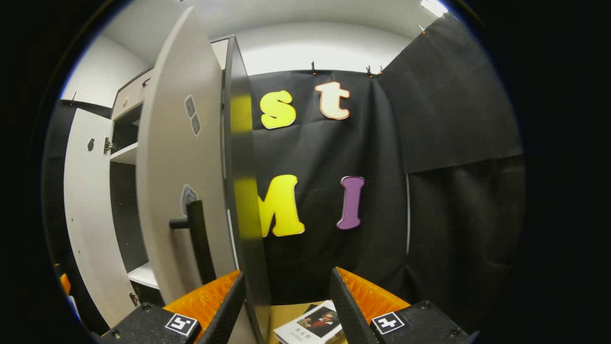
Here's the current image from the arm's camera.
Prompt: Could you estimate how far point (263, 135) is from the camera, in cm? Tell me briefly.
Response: Looking through the camera, point (263, 135) is about 90.8 centimeters away.

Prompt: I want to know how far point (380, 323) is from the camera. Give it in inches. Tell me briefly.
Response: Seen from the camera, point (380, 323) lies at a depth of 2.2 inches.

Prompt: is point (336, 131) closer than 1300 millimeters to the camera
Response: yes

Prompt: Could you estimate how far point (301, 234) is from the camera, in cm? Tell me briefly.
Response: In camera coordinates, point (301, 234) has a depth of 89.1 centimeters.

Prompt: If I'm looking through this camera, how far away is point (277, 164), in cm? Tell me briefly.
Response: From the lens, point (277, 164) is about 90.4 centimeters away.

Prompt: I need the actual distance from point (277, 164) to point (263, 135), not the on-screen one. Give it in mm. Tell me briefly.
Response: The real-world distance between point (277, 164) and point (263, 135) is approximately 176 millimeters.

